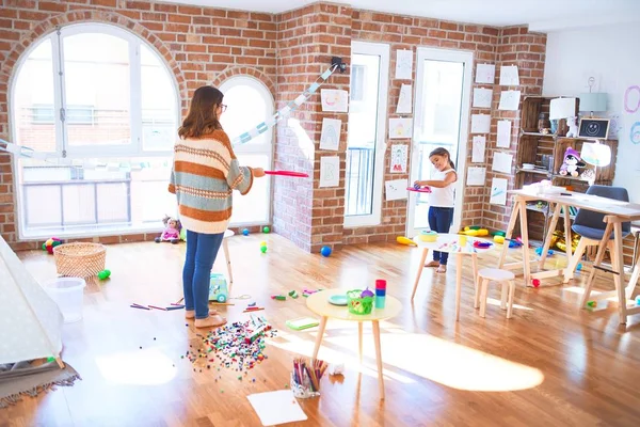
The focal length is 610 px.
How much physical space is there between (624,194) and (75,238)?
15.9 ft

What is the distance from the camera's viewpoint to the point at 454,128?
6.72 m

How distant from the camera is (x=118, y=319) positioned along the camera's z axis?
384 cm

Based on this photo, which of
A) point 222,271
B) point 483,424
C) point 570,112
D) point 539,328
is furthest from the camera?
point 570,112

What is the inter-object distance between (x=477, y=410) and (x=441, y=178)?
2.58m

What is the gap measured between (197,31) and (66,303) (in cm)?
313

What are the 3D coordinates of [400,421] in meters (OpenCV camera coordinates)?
(0.37, 0.94, 2.76)

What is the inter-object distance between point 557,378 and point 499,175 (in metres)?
3.82

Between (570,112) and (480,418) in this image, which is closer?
(480,418)

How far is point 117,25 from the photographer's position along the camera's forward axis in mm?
5438

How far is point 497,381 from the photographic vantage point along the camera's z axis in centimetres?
321

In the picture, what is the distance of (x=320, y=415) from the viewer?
9.07 feet

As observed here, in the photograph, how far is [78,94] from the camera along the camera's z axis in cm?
546

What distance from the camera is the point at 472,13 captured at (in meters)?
5.83

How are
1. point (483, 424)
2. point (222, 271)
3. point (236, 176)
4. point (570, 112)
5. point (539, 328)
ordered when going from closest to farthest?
point (483, 424) → point (236, 176) → point (539, 328) → point (222, 271) → point (570, 112)

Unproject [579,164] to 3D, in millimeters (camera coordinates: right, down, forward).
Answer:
(2537, -474, 5930)

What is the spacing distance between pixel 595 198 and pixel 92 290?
3979 mm

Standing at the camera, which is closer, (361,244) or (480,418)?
(480,418)

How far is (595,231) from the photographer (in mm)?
4930

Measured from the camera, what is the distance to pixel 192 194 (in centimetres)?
339

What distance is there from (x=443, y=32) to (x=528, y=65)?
3.21 ft

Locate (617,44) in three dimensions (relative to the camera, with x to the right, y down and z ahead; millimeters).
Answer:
(2805, -1596, 5730)

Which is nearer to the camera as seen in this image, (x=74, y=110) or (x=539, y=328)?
(x=539, y=328)
